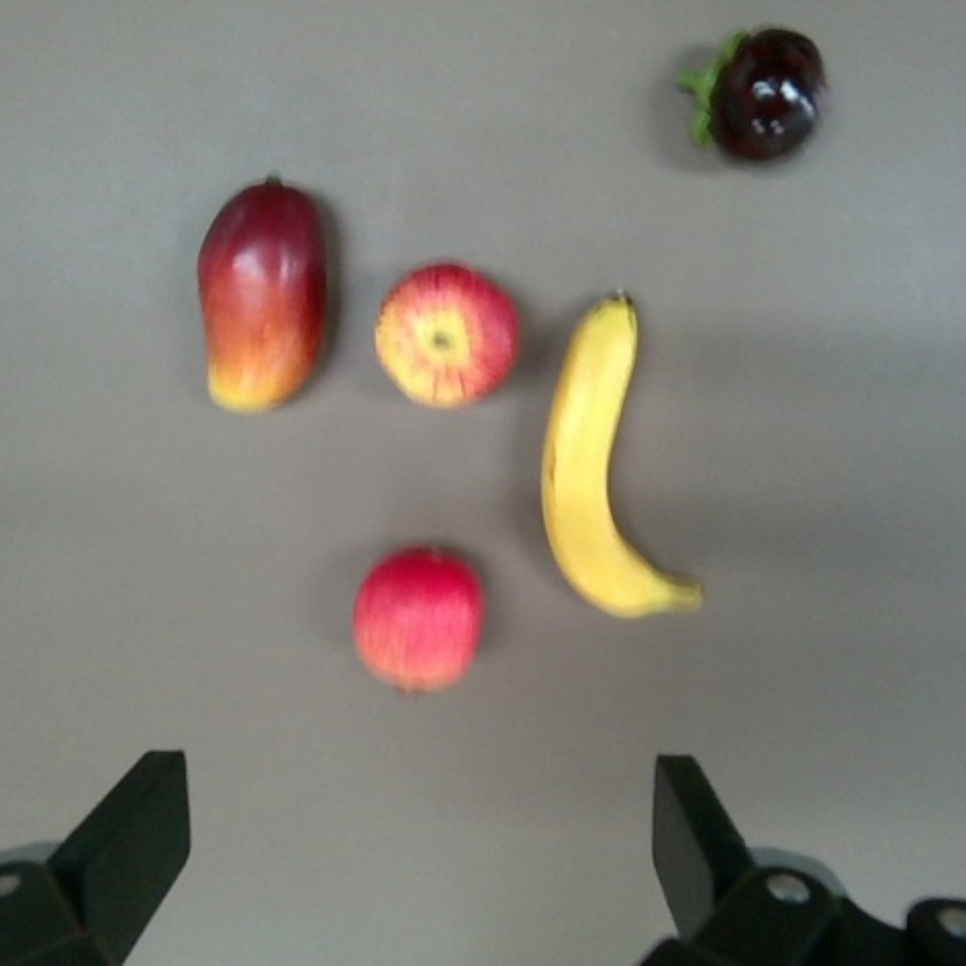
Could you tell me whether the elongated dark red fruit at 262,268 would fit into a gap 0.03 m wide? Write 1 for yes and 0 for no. 0
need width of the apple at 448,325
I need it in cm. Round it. 7 cm.
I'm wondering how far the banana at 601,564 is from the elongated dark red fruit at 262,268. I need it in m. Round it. 0.24 m.
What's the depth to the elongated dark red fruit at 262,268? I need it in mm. 398 mm.
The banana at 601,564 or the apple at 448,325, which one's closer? The apple.
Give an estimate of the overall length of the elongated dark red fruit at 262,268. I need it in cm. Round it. 12 cm.
